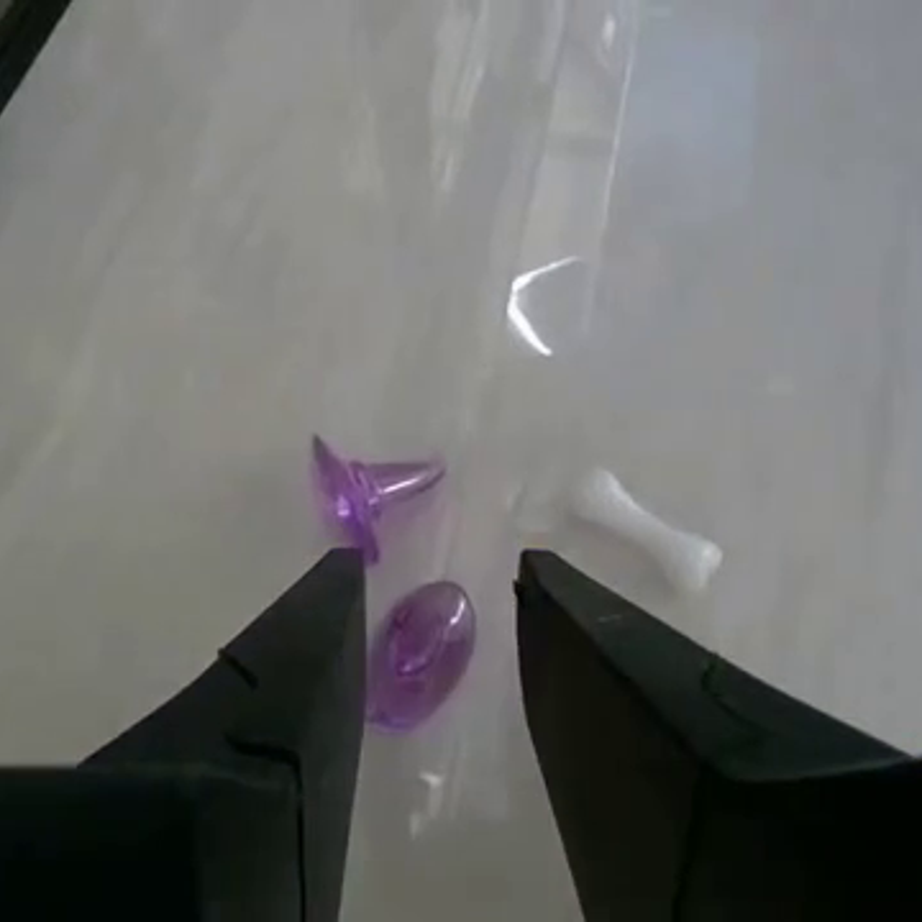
(1) How far off is the tiny purple trinket at [426, 636] from the hand's fingertips (mm)?
Solution: around 24 millimetres
